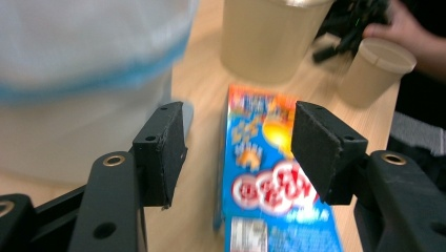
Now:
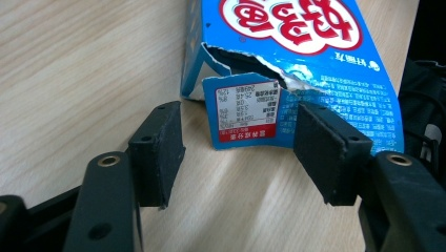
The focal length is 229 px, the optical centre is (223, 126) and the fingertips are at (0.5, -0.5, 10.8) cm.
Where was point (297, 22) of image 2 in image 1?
[275, 188]
